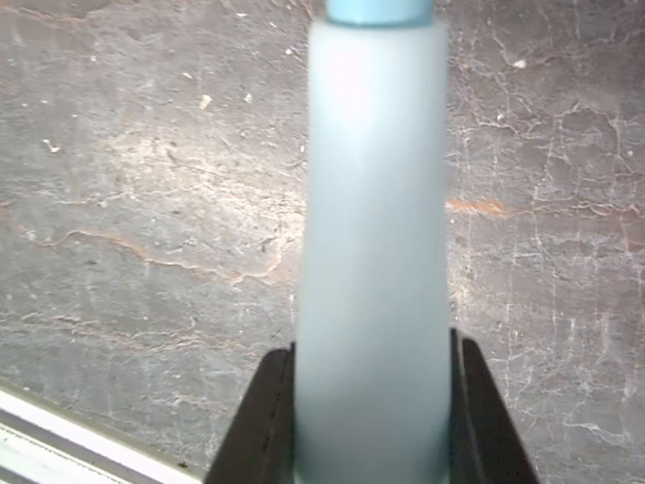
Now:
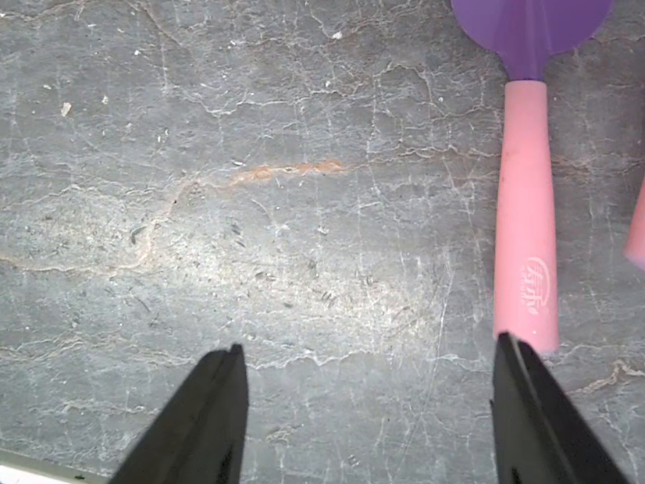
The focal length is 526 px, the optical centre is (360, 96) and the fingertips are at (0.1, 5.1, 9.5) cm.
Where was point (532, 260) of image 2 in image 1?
out of view
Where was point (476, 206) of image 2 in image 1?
out of view
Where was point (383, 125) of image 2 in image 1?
[557, 172]
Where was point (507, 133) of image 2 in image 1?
out of view
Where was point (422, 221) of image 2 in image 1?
[584, 282]
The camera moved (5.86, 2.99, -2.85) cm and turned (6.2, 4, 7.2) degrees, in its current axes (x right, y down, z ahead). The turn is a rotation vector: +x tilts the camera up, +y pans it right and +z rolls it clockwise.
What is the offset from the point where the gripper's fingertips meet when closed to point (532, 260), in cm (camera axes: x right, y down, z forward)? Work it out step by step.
Match in image 1: out of view, so can't triangulate
Depth by eye ≈ 20.9 cm
Right of the camera ≈ 6.9 cm
Down from the camera ≈ 6.1 cm
Offset = (right, down, depth) - fingertips = (6.9, 6.1, 20.9) - (0.1, 5.1, 9.5) = (6.8, 1.0, 11.4) cm
Between the fingers? no
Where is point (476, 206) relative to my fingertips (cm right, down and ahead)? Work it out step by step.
Match in image 1: out of view, so can't triangulate
Depth by eye ≈ 24.3 cm
Right of the camera ≈ 5.4 cm
Down from the camera ≈ 4.7 cm
Offset = (right, down, depth) - fingertips = (5.4, 4.7, 24.3) - (0.1, 5.1, 9.5) = (5.3, -0.4, 14.8) cm
Between the fingers? no
